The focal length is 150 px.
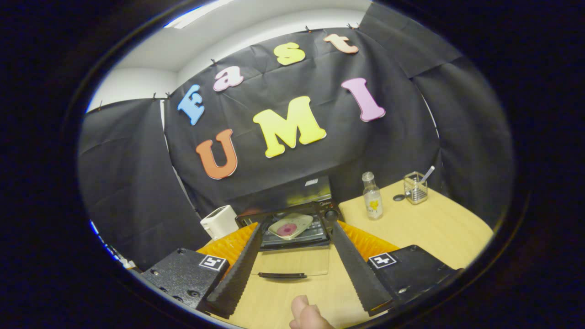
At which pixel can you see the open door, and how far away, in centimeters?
(292,262), 37.7 centimeters

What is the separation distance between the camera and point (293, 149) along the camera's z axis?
2.637ft

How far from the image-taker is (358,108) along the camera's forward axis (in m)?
0.703

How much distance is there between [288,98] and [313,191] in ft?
2.043

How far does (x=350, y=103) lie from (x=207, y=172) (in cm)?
101.9

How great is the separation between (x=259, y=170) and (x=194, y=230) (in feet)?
2.206

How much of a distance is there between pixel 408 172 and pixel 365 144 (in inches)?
14.18

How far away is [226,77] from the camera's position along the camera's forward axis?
771 millimetres

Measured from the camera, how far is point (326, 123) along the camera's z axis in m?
0.755

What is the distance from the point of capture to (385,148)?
2.340 feet

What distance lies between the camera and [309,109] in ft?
2.482

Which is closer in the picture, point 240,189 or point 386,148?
point 386,148

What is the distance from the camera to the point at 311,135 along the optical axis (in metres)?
0.777

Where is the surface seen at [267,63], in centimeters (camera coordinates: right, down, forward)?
(-18.2, -78.8, 74.0)

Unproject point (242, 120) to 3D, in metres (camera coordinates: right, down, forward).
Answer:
(-0.316, -0.322, 0.819)

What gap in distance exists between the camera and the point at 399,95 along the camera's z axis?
0.633 metres

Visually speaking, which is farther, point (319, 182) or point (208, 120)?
point (208, 120)

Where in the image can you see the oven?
(292, 214)

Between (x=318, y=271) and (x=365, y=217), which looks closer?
(x=318, y=271)
